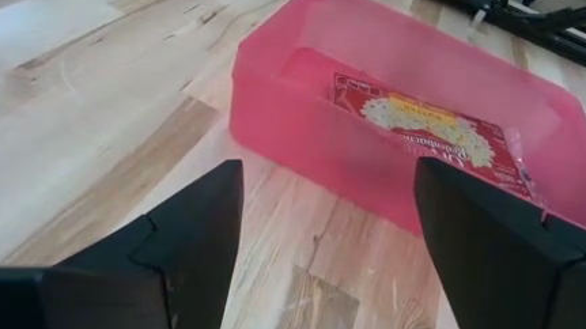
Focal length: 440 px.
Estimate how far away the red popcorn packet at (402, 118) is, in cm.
37.1
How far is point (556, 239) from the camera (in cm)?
6.5
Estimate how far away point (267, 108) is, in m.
0.28
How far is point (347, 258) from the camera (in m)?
0.26
